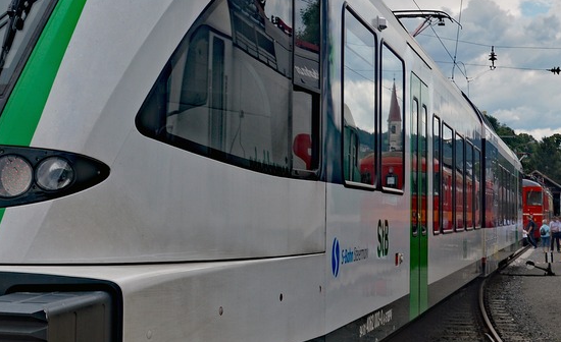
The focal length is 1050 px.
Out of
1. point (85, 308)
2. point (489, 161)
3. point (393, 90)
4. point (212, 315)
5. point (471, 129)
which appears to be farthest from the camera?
point (489, 161)

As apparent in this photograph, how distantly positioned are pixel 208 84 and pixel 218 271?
2.63ft

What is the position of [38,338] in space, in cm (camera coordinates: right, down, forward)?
(-77, 53, 333)

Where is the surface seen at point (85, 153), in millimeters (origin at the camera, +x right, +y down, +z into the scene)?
(-718, -66, 3835)

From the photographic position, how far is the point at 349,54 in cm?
644

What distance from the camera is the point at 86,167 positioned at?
385 cm

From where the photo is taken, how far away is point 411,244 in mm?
8773

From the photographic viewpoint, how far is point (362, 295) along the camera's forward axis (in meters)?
6.66

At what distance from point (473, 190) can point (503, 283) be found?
9796 mm

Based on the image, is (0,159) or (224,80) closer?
(0,159)

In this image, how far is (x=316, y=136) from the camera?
5637mm

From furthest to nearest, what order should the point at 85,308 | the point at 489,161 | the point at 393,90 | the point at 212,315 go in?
the point at 489,161, the point at 393,90, the point at 212,315, the point at 85,308

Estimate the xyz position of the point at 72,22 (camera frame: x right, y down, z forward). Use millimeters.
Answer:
(-793, -567, 3967)

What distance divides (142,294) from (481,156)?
1292 centimetres

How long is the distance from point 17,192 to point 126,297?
0.55 m

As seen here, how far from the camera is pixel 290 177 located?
5271 millimetres

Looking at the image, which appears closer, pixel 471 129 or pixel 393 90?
pixel 393 90

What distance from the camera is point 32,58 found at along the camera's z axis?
3907mm

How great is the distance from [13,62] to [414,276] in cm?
562

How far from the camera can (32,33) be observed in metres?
3.98

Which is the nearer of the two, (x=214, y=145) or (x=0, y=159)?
(x=0, y=159)

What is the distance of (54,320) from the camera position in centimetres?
339

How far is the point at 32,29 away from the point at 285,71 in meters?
1.60
